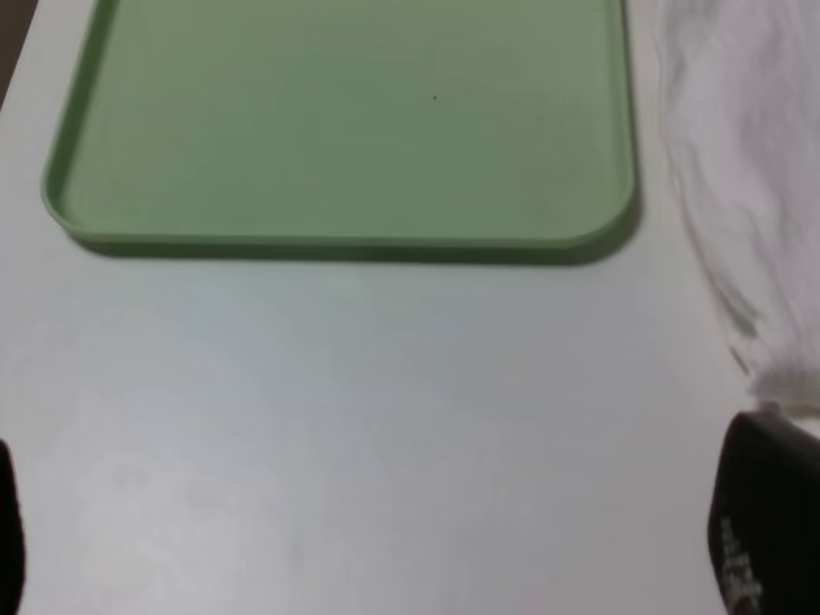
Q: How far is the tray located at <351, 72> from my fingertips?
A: 13.4in
